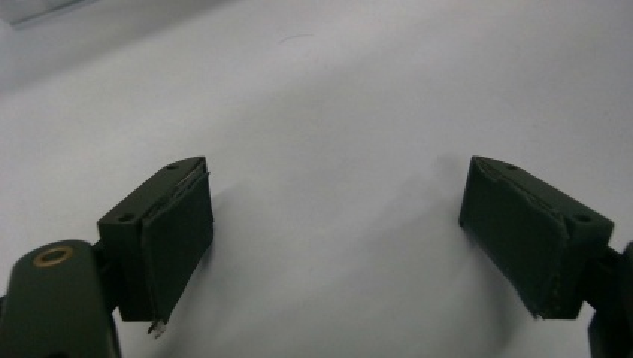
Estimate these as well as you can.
Estimate how far from the lens the spot at column 373, row 72 is. Reply in plain English.

It's about 0.133 meters away.

distance camera the spot at column 136, row 124
Reply in plain English.

Approximately 0.122 meters.

Would you say the spot at column 300, row 300 sits under 0.073 meters away from the camera? Reply YES or NO.

NO

Quick one: the spot at column 11, row 249 or the spot at column 453, row 23, which is farther out from the camera? Reply in plain English.

The spot at column 453, row 23 sits farther back.

From the spot at column 11, row 249, how far is the spot at column 373, row 72? Reply in plain English.

About 0.140 meters, straight-line.

Give me the depth of the spot at column 390, row 251. Reply in plain English.

0.101 meters or so.

Report the depth value at the spot at column 291, row 339. Reply in plain English.

That's 0.090 meters.

Distance, the spot at column 453, row 23 to the spot at column 291, row 339? Reply in plain English.

Around 0.146 meters.

